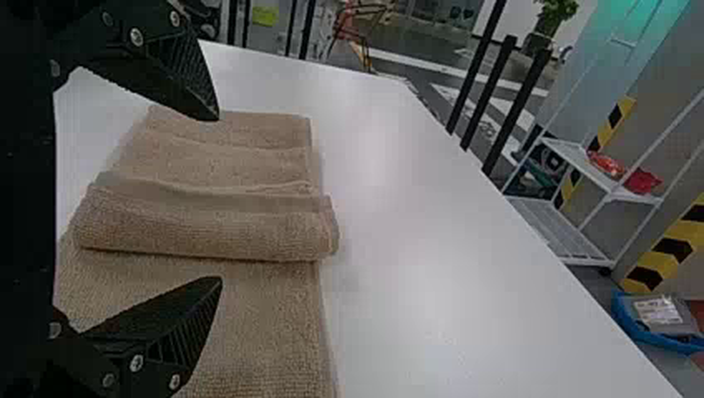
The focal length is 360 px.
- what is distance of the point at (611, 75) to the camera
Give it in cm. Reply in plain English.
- The point at (611, 75) has a depth from the camera of 198 cm.
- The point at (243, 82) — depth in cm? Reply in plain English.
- The estimated depth of the point at (243, 82) from the camera is 56 cm.
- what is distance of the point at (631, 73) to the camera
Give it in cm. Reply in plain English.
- In camera coordinates, the point at (631, 73) has a depth of 188 cm.
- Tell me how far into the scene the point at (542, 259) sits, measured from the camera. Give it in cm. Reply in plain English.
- The distance from the camera to the point at (542, 259) is 36 cm.
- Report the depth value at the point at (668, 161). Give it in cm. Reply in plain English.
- The camera is separated from the point at (668, 161) by 167 cm.
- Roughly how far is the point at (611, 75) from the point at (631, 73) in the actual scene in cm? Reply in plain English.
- The Euclidean distance from the point at (611, 75) to the point at (631, 73) measures 10 cm.
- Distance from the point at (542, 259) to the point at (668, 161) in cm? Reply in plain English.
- The segment joining the point at (668, 161) and the point at (542, 259) has a length of 184 cm.
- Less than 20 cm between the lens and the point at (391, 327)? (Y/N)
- N
